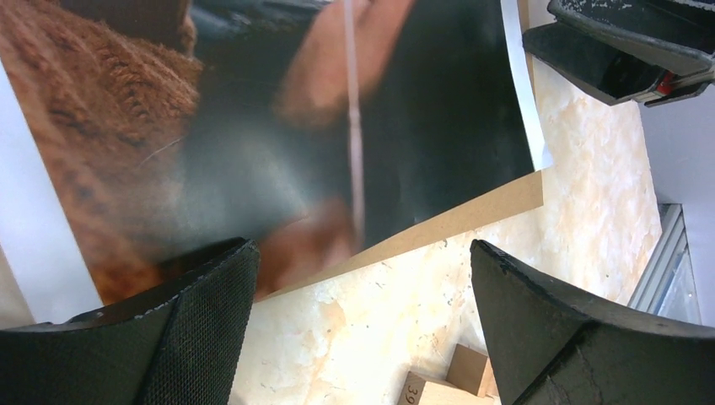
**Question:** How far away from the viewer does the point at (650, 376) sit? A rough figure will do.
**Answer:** Its depth is about 0.06 m.

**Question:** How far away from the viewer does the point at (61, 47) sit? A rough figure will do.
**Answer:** Its depth is about 0.12 m.

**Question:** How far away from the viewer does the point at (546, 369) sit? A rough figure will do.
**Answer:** Its depth is about 0.09 m.

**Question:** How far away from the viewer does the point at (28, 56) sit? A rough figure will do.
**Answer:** Its depth is about 0.11 m.

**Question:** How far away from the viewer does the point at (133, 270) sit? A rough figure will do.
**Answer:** Its depth is about 0.13 m.

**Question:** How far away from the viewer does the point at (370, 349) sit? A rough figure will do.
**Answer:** Its depth is about 0.20 m.

